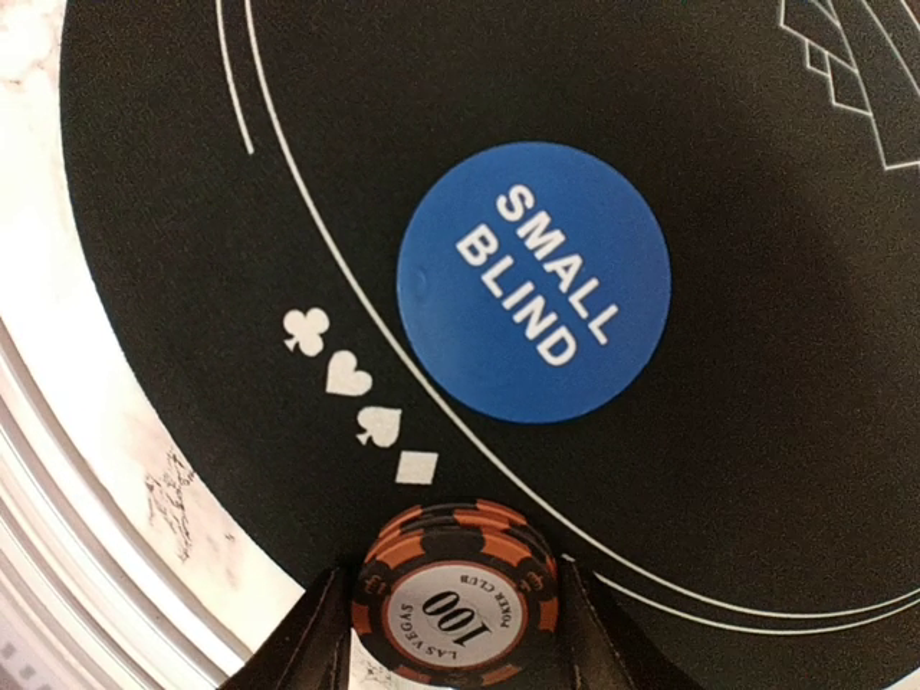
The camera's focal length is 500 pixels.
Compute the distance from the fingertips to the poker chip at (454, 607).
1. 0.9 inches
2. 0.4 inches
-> 2. 0.4 inches
